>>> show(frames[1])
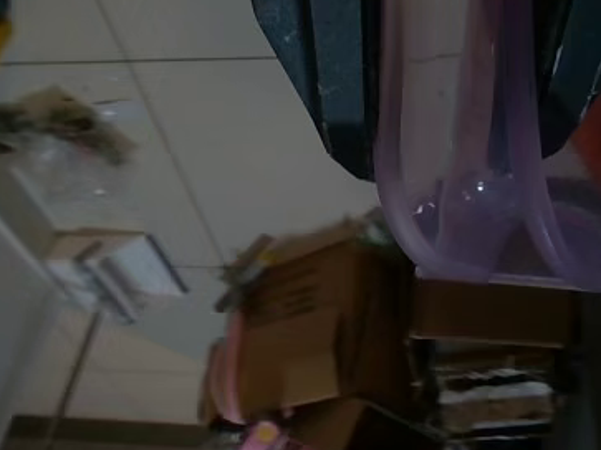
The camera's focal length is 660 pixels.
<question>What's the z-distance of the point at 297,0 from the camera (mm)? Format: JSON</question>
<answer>{"result_mm": 70}</answer>
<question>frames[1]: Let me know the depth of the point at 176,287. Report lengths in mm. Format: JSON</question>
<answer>{"result_mm": 1353}</answer>
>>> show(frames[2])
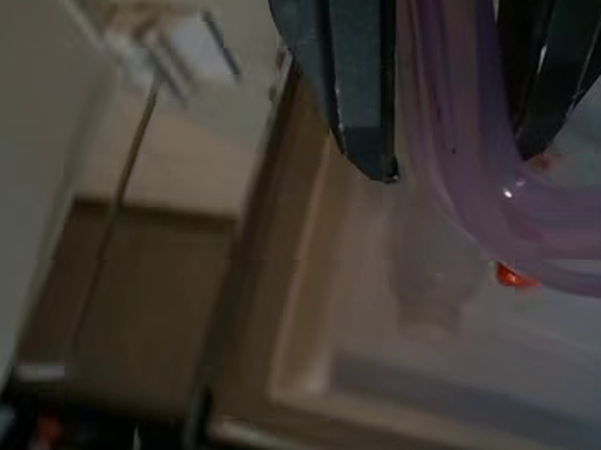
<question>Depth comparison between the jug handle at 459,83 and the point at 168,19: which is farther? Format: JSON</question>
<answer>{"result": "point at 168,19"}</answer>
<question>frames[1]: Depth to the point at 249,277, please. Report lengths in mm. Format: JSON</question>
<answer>{"result_mm": 1225}</answer>
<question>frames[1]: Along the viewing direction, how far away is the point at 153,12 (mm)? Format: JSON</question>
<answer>{"result_mm": 890}</answer>
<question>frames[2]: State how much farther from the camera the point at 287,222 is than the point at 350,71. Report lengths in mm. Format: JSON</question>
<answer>{"result_mm": 301}</answer>
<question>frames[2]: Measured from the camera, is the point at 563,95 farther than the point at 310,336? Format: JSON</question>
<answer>{"result": false}</answer>
